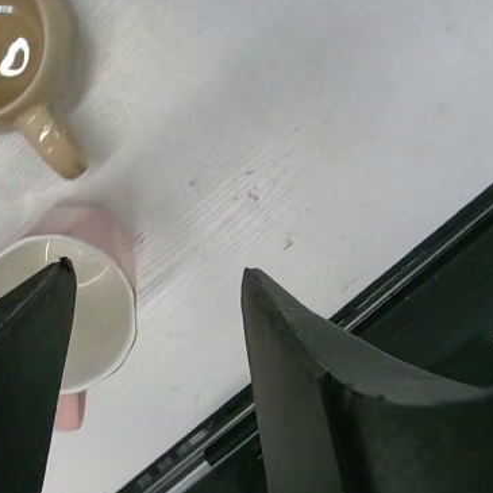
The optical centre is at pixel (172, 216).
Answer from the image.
Taking the point where the gripper's fingers meet when closed as the origin, give the x, y, z location of the white mug in centimetres along the camera axes, x right, y down, z forward.
(-4.1, -0.8, 12.7)
